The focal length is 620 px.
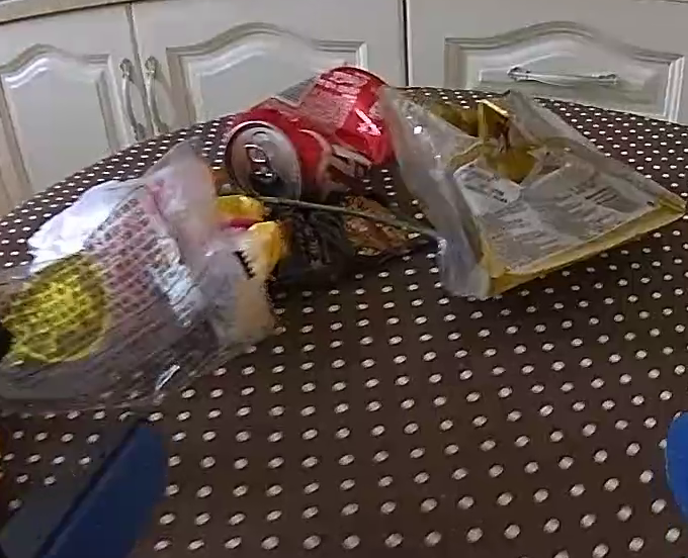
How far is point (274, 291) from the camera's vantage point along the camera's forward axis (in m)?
0.278

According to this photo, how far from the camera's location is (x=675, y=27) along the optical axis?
596mm

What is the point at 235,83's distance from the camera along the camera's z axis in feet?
2.639

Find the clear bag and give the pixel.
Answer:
(110,285)

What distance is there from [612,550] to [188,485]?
13.7cm

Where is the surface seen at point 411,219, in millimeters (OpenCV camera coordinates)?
(34, -30, 313)

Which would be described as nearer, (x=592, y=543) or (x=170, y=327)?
(x=592, y=543)

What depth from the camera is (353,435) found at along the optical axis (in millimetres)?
210

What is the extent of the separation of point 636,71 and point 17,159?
3.307ft

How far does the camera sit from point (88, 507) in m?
0.086

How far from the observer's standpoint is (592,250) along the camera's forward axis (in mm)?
233

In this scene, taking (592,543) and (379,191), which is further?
(379,191)

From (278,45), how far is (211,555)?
695mm

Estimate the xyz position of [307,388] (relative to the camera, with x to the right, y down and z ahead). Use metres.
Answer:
(-0.014, 0.041, 0.231)

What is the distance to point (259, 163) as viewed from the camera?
0.310 m

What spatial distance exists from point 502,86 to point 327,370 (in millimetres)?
577

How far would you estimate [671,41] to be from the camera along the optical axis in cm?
60.8

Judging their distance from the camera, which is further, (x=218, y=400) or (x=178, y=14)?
(x=178, y=14)
